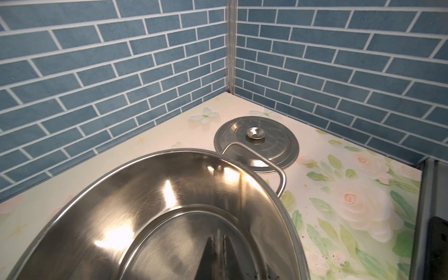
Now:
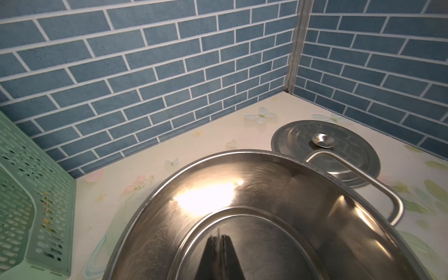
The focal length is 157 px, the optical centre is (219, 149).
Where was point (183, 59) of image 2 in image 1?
[111, 64]
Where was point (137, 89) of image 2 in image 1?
[56, 97]
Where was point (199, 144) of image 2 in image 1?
[142, 150]
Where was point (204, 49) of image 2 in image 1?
[134, 53]
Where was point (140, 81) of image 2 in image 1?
[59, 88]
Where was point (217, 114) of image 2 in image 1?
[162, 118]
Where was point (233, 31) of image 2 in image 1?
[164, 35]
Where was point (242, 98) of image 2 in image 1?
[186, 100]
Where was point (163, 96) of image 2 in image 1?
[93, 104]
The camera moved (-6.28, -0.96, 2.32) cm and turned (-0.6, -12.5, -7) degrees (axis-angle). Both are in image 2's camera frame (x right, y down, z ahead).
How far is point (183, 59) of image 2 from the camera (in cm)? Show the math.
Match in image 1: (111, 64)
Lens distortion: small, but non-square pixels can throw off triangulation
Depth by eye ≈ 46.6 cm
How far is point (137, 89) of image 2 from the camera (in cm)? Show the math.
Match in image 1: (56, 97)
Lens distortion: small
Corrected for the turn = (56, 97) rotated by (0.6, 12.5, 7) degrees = (120, 89)
Parallax in x = 120 - 137 = -17 px
Pixels from centre = 120 - 219 = -99 px
Depth = (focal length · move right - pixels from centre · move ahead) / parallax = (157 · (-6.28) - (-99) · 2.32) / (-17) = (-985.96 - (-229.68)) / (-17) = -756.28 / (-17) = 44.5 cm
